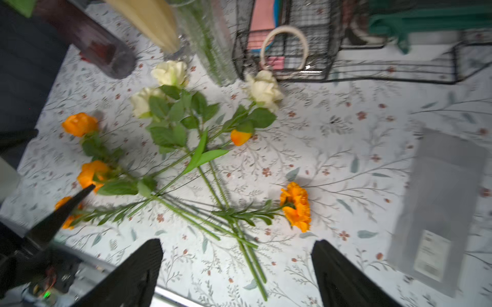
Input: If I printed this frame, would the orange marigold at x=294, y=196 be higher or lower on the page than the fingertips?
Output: The orange marigold at x=294, y=196 is higher in the frame.
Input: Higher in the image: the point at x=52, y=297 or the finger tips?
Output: The finger tips are higher in the image.
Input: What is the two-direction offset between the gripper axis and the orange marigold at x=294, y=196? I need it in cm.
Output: Go 9.5 centimeters right and 11.1 centimeters down.
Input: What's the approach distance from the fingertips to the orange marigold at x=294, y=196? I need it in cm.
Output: That'd be 17.0 centimeters.
